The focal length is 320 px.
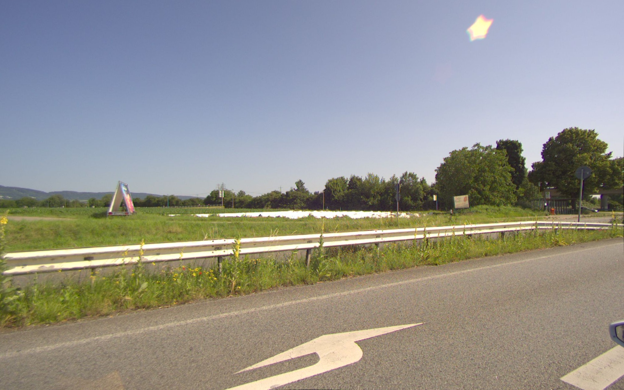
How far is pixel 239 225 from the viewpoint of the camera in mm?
19170

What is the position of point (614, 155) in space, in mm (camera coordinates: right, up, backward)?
(48559, 6431, -51757)

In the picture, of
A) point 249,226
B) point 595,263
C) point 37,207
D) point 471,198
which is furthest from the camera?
point 471,198

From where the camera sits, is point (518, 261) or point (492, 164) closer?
point (518, 261)

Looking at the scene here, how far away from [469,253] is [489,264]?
1.39 m

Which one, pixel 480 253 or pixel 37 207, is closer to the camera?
pixel 480 253

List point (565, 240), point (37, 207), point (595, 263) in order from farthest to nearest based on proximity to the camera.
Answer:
point (37, 207) > point (565, 240) > point (595, 263)

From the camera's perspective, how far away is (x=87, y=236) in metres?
15.0

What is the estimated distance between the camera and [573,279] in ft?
19.8

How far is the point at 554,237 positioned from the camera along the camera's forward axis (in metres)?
11.1

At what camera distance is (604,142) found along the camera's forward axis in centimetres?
5446

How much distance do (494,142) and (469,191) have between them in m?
18.8

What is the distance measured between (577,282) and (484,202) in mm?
42109

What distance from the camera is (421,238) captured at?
781cm

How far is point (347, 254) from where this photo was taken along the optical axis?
743 cm

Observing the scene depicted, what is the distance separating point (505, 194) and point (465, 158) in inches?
325

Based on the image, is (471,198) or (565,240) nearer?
(565,240)

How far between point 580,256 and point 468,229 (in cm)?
275

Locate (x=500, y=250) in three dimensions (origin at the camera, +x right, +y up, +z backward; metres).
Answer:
(5.43, -1.49, -9.36)

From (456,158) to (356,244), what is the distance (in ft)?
147

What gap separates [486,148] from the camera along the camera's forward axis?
49497 millimetres

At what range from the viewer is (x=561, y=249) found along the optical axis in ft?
30.8

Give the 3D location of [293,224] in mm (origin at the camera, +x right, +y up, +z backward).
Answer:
(-1306, -1662, -20139)
